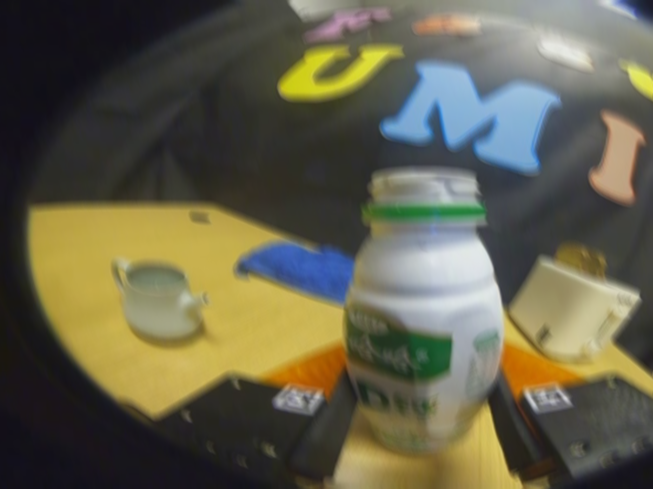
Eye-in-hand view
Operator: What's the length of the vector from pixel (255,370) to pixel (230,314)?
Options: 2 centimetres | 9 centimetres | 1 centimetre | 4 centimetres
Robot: 9 centimetres
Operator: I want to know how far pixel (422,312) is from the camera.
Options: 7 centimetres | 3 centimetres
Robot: 7 centimetres
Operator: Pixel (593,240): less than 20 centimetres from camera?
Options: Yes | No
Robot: No
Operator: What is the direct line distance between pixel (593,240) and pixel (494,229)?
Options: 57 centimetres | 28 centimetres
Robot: 28 centimetres
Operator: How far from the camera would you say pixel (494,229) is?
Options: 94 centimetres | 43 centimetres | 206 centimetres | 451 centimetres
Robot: 43 centimetres
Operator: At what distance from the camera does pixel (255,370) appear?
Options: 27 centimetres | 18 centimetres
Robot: 18 centimetres
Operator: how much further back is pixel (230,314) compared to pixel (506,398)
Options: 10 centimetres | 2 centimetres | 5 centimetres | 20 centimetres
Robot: 20 centimetres
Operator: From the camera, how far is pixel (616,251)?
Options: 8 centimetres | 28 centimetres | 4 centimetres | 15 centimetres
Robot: 28 centimetres
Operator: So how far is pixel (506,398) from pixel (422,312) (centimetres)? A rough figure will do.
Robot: 6 centimetres
